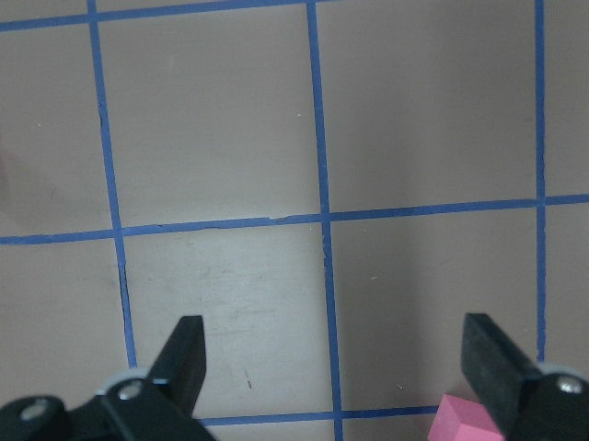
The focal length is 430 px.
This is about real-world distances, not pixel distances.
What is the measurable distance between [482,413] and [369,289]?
0.183 meters

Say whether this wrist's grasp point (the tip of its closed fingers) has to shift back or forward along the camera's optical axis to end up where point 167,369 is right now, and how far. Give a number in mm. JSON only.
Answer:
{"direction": "back", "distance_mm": 49}

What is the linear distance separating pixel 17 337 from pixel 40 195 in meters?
0.175

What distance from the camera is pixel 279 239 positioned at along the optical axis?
490 millimetres

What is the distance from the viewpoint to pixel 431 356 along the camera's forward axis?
0.501 m

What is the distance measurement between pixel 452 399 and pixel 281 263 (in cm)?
25.4

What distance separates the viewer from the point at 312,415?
51.3cm

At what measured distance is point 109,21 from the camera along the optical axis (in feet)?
1.534

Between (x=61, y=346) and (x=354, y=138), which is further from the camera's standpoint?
(x=61, y=346)

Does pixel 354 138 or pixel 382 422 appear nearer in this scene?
pixel 354 138

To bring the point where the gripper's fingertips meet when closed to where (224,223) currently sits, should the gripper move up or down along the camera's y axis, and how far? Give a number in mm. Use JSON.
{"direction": "up", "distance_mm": 33}

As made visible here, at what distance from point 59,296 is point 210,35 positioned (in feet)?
1.136

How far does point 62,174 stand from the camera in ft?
1.599

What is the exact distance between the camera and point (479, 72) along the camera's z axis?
464 mm

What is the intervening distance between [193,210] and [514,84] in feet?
1.245

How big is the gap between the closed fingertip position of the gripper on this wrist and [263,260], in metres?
0.339

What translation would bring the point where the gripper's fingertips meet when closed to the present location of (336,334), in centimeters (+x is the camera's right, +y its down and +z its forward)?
(2.9, 9.6, 34.2)

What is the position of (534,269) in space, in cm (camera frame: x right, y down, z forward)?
(26.3, 5.7, 48.7)

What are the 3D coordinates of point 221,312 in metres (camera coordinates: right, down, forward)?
(-0.094, 0.109, 0.501)

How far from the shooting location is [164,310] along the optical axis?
0.503 metres

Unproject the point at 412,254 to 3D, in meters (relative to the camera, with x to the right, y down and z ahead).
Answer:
(0.126, 0.040, 0.488)

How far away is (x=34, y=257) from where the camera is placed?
0.499 m

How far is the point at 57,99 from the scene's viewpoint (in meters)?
0.478

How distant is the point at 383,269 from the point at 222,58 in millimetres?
295

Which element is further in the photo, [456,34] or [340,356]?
[340,356]
